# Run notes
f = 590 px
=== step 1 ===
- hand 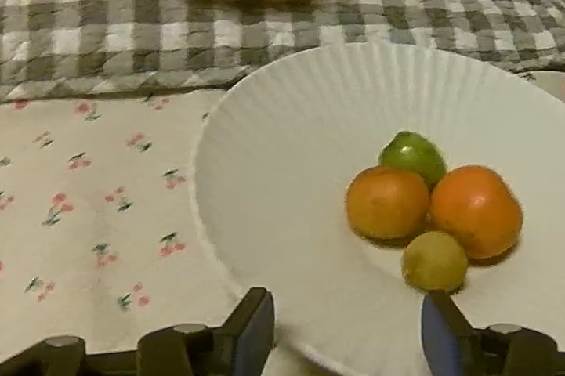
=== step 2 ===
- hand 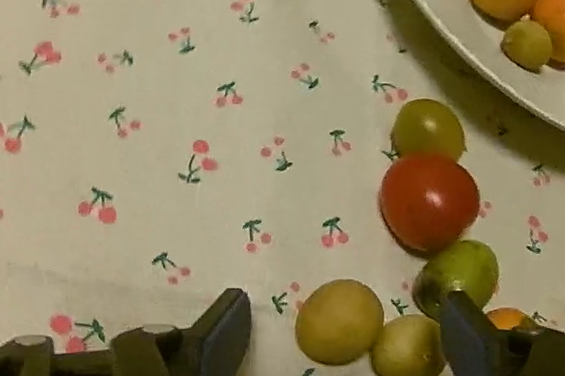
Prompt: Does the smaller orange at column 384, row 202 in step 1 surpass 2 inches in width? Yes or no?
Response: no

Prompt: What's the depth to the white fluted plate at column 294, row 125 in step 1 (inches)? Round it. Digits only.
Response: 11

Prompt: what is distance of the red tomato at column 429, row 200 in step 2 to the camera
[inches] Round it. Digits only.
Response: 8

